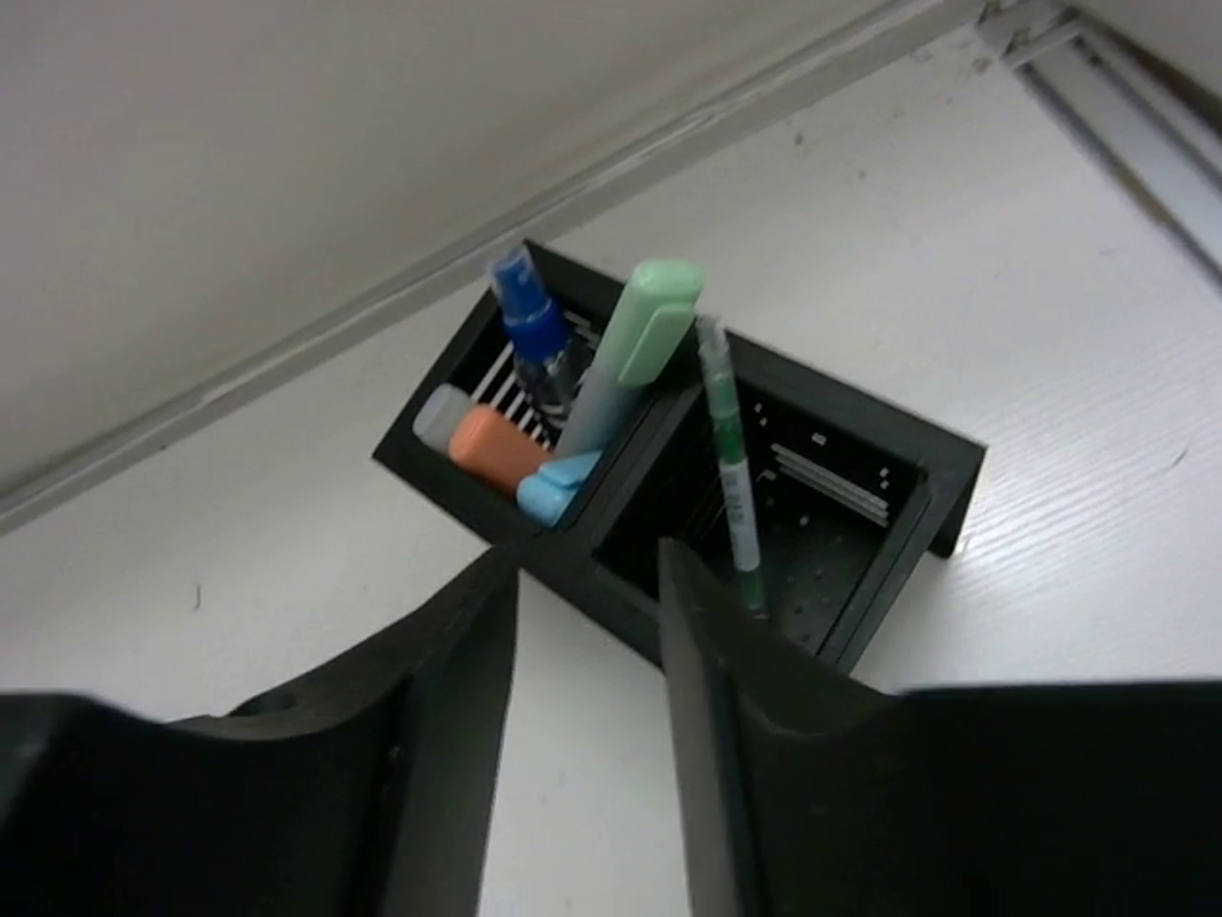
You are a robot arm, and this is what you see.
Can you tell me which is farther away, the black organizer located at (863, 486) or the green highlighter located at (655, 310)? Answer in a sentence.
Depth comparison of the black organizer located at (863, 486) and the green highlighter located at (655, 310): the farther is the black organizer.

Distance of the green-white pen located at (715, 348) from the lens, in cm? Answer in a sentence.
Relative to the camera, the green-white pen located at (715, 348) sits at a depth of 23.7 centimetres.

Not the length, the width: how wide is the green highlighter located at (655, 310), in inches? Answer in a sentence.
The true width of the green highlighter located at (655, 310) is 0.8 inches.

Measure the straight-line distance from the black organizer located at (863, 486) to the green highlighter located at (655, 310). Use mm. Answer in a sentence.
Measured in 3D, the distance from the black organizer located at (863, 486) to the green highlighter located at (655, 310) is 101 millimetres.

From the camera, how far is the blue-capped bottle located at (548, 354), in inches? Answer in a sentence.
The blue-capped bottle located at (548, 354) sits 11.4 inches from the camera.

